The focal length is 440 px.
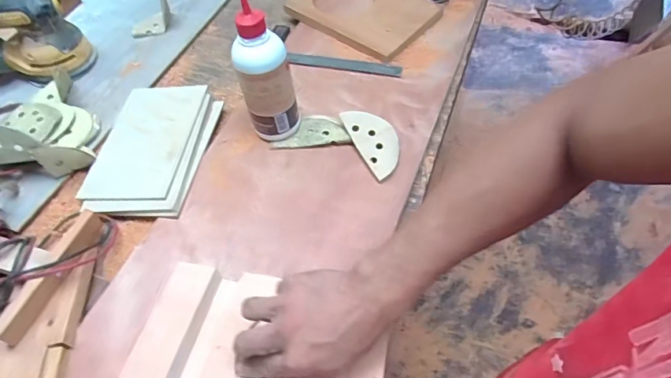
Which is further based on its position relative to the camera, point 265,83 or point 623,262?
point 623,262

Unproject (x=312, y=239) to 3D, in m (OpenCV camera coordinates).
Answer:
(-0.030, 0.064, 0.568)

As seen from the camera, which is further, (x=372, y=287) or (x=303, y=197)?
(x=303, y=197)

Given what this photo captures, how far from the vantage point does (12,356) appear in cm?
48.3

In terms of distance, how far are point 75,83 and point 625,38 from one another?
7.515 feet

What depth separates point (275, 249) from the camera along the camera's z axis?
557mm

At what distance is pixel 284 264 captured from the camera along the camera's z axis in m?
0.55

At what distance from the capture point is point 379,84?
2.350 ft

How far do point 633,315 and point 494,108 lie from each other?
1.66 m

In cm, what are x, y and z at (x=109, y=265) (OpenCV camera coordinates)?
(-29.1, 9.9, 56.9)

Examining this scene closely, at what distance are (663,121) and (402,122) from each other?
1.350 ft

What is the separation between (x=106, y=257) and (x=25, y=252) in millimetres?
89

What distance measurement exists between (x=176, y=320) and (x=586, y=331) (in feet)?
1.25

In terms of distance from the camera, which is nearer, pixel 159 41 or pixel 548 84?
pixel 159 41

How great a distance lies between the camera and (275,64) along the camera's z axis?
22.25 inches

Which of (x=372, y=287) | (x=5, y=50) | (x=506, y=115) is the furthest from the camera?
(x=506, y=115)

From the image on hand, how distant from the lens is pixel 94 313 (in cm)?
52.2

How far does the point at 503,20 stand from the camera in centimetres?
232.3

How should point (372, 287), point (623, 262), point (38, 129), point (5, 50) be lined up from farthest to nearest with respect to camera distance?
point (623, 262) → point (5, 50) → point (38, 129) → point (372, 287)

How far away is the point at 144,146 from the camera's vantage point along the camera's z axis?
0.65 meters

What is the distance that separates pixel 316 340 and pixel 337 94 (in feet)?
1.42

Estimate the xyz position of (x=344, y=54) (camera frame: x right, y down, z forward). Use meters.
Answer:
(0.016, -0.231, 0.760)

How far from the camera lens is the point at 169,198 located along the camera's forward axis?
595 millimetres
